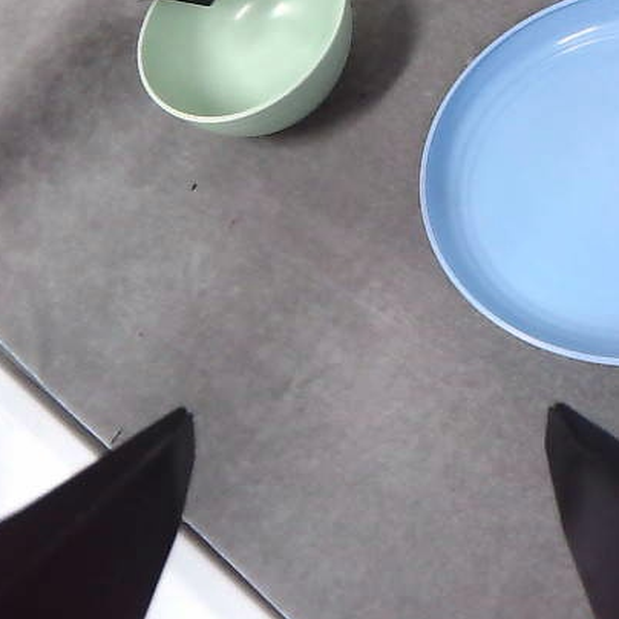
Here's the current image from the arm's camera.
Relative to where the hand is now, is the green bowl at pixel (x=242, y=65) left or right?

left

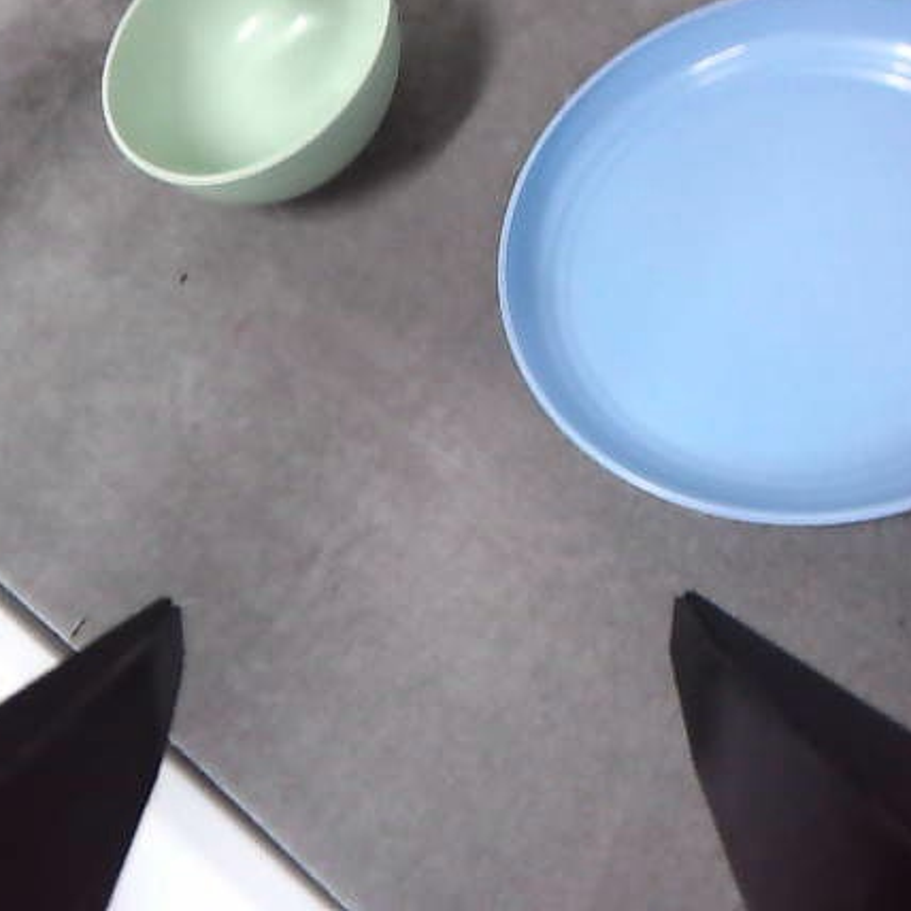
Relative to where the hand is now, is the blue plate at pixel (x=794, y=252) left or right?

right

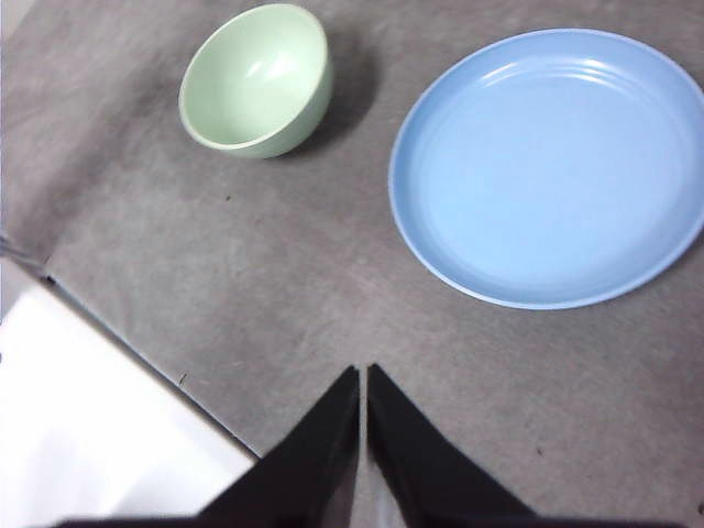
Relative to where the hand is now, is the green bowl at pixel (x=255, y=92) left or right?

left

